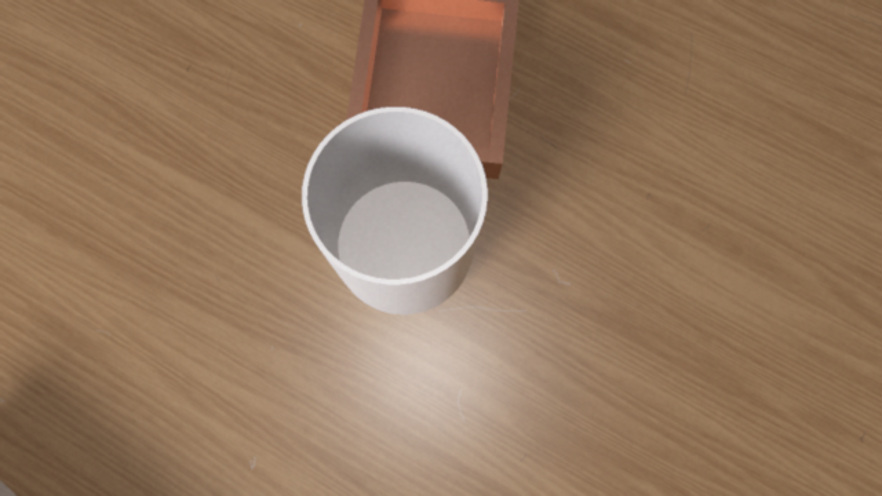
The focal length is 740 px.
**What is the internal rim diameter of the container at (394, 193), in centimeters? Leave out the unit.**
6.1

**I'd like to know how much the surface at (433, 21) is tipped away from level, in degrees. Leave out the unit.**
2

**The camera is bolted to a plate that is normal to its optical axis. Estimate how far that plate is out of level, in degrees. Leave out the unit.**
13

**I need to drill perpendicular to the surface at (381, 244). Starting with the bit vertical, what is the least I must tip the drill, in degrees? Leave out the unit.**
0

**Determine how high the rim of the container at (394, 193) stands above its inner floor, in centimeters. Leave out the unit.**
8.0

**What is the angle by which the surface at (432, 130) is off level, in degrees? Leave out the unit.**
90

